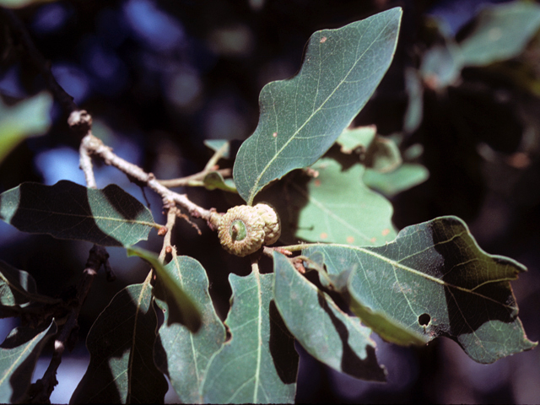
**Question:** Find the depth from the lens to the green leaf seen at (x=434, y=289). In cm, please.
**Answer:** 12.3 cm

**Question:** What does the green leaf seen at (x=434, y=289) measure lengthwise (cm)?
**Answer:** 6.2 cm

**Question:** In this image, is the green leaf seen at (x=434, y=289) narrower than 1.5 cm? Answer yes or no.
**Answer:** no

